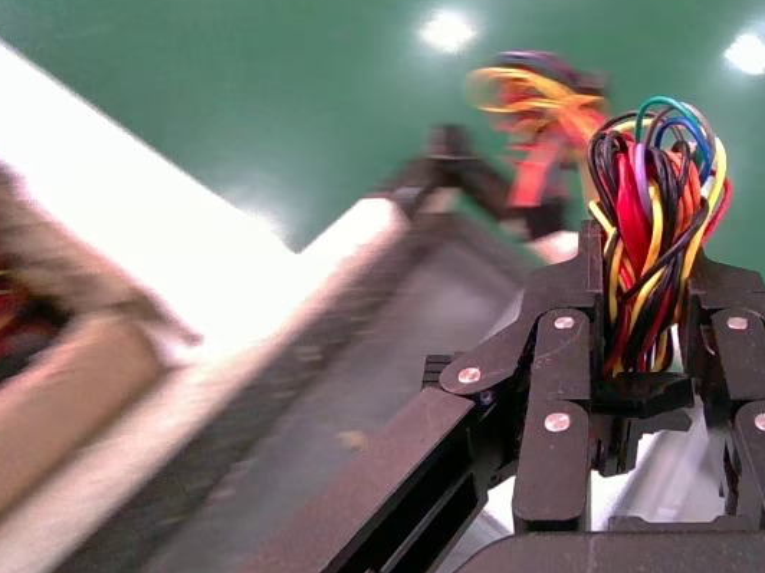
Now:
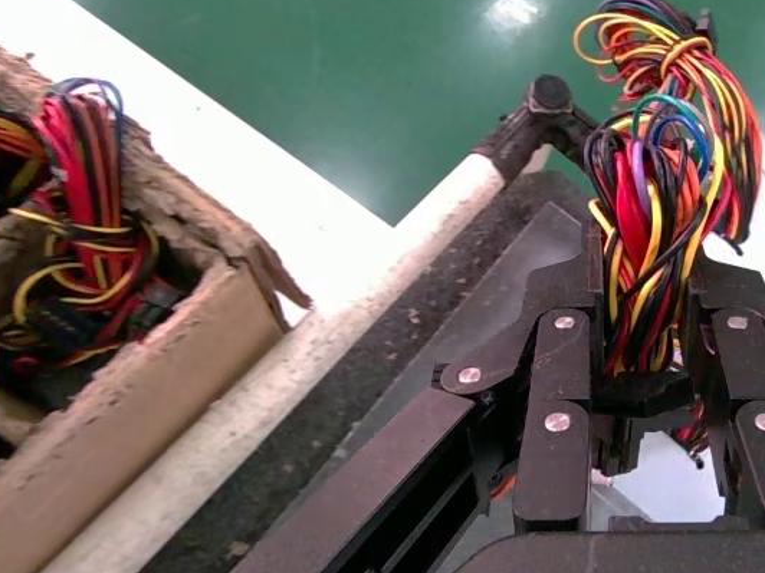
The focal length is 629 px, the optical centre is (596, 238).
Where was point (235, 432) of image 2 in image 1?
[102, 479]
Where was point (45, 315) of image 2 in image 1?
out of view
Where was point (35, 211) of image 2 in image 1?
out of view
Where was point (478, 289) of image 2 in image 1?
[379, 327]
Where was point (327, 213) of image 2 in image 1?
[230, 244]
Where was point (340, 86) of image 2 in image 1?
[260, 107]
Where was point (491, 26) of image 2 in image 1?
[421, 52]
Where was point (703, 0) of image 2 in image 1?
[632, 35]
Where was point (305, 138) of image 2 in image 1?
[221, 159]
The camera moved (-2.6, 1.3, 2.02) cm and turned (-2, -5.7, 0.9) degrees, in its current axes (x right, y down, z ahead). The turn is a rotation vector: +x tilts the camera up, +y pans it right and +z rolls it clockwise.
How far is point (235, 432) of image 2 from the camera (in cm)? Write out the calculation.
In image 1: (102, 479)
Lens distortion: small
Without the rotation = (102, 479) rotated by (2, 5.7, -0.9) degrees = (205, 446)
Disparity in x = 205 − 235 = -30 px
Pixels from centre = 205 − 596 = -391 px
Depth = (focal length × move right − pixels from centre × move ahead) / disparity = (629 × (-2.6) − (-391) × 2.02) / (-30) = (-1635.4 − (-789.82)) / (-30) = -845.58 / (-30) = 28.2 cm
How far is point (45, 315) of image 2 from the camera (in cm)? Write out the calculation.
In image 1: out of view, so can't triangulate
Depth by eye ≈ 26.3 cm
